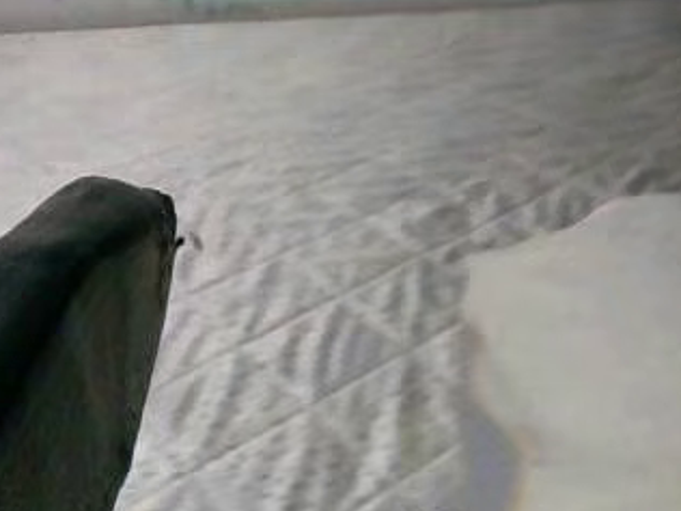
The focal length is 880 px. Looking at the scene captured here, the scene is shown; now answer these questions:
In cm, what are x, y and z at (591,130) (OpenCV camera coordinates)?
(27.5, -13.6, 93.3)

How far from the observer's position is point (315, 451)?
62.3 cm

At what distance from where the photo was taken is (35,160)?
1.050 meters

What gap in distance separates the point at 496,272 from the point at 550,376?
0.486ft

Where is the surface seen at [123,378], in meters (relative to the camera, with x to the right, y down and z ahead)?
(-0.021, 0.012, 0.091)

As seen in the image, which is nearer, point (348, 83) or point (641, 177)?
point (641, 177)

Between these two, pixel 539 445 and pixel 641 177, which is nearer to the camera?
pixel 539 445

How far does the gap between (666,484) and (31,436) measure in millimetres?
346

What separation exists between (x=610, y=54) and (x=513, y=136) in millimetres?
245

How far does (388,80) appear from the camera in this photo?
1.112 m

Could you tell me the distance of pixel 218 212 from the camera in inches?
35.30

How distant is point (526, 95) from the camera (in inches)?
40.29

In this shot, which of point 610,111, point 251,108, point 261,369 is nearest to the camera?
point 261,369

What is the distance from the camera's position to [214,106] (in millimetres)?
1117

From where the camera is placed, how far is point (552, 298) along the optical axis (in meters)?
0.516

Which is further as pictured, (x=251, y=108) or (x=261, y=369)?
(x=251, y=108)

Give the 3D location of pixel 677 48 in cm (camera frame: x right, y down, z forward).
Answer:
(43.2, -26.3, 107.3)

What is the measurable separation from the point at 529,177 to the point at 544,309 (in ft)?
1.253

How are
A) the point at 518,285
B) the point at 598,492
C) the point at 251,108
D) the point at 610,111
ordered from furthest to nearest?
the point at 251,108 → the point at 610,111 → the point at 518,285 → the point at 598,492

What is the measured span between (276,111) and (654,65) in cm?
47.0

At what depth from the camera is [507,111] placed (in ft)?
3.274

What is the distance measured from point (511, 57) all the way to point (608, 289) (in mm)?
698

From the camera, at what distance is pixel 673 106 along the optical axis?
3.121ft
